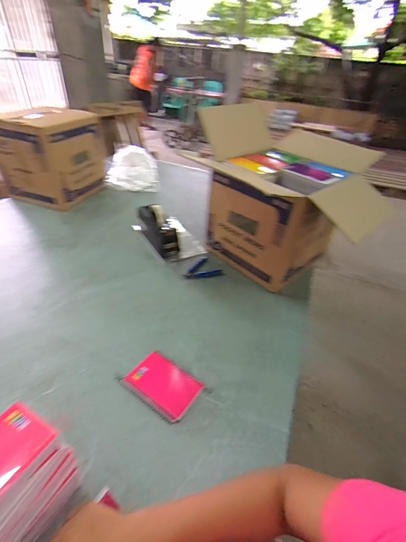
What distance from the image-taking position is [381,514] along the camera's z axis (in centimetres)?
26.2

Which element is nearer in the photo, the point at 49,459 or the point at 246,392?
the point at 49,459

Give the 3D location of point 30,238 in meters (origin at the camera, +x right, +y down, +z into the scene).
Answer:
(-0.571, -0.107, 0.894)

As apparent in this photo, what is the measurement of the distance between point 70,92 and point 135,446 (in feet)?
8.43

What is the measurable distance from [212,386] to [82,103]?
2529mm

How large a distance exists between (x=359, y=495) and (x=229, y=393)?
0.29m

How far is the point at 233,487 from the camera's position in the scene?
35.0cm

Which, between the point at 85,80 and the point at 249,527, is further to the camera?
the point at 85,80

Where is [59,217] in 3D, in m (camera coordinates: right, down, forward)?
(-0.529, -0.198, 0.992)

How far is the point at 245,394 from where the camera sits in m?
0.55

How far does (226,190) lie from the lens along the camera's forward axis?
74.4cm

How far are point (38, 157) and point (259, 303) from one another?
91.9cm

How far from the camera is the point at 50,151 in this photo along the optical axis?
95.1 centimetres

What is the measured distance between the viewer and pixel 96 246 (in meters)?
0.87

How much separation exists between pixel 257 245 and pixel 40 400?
0.60 meters

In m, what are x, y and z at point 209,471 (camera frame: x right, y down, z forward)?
(0.011, 0.323, 0.434)

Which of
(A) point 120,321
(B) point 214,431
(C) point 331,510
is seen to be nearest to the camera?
(C) point 331,510

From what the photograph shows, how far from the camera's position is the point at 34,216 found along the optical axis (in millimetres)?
998

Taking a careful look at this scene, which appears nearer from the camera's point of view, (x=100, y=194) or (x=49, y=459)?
(x=49, y=459)

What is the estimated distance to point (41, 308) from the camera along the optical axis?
64.8 cm

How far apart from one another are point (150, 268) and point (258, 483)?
22.69 inches

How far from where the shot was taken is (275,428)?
49.6cm

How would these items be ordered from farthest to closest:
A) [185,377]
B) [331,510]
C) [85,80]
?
[85,80]
[185,377]
[331,510]
